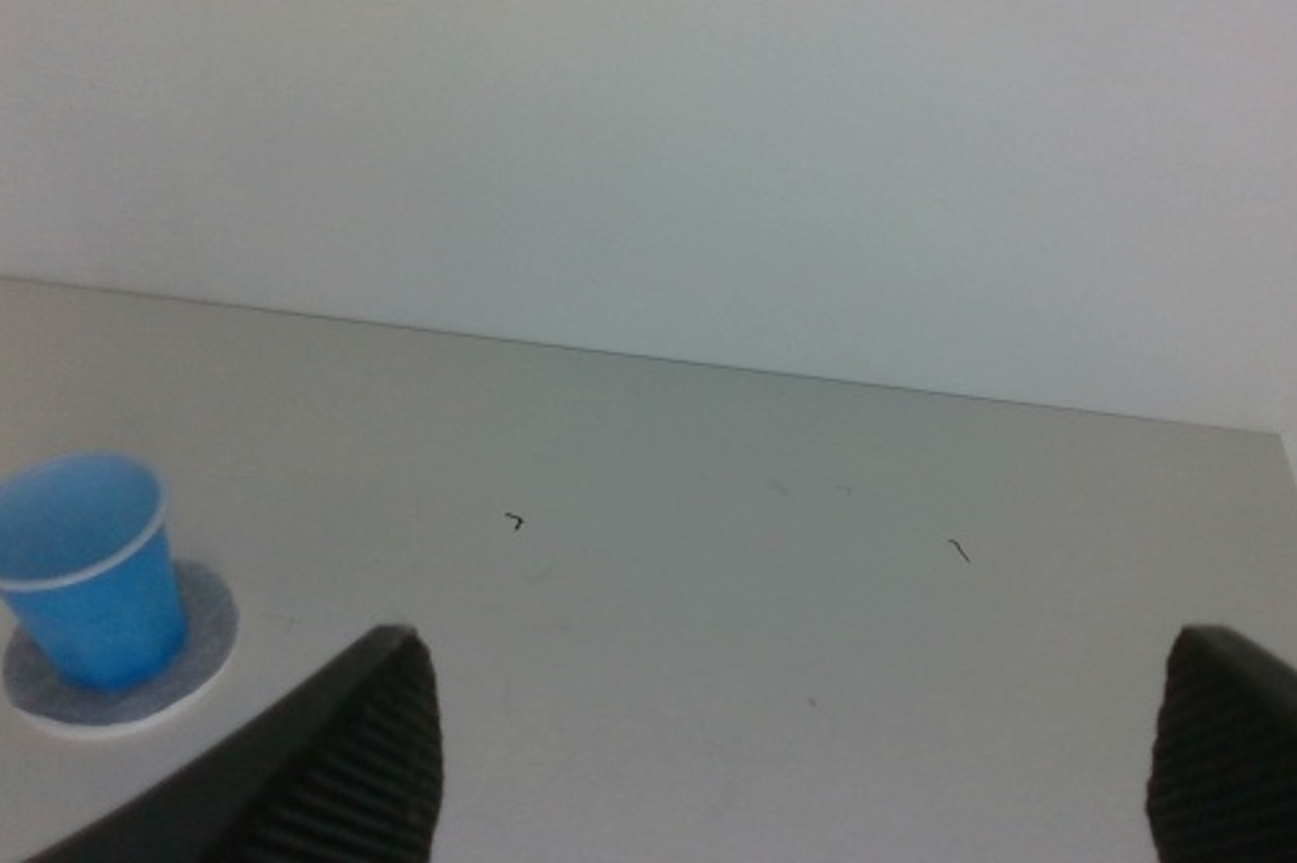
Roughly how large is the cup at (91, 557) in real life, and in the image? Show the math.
Actual size ≈ 9.1 cm
Edge pixels: (17, 474), (177, 652)
Size in the image = √((177 − 17)² + (652 − 474)²) = 239 px
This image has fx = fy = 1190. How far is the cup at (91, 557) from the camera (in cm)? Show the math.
Depth = focal length × actual size / size in the image = 1190 × 9.1 / 239 = 45.3 cm
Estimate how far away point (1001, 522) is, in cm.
58.2
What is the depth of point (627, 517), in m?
0.570
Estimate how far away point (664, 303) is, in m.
0.644
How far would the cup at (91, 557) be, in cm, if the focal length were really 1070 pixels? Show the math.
Depth = focal length × actual size / size in the image = 1070 × 9.1 / 239 = 40.7 cm
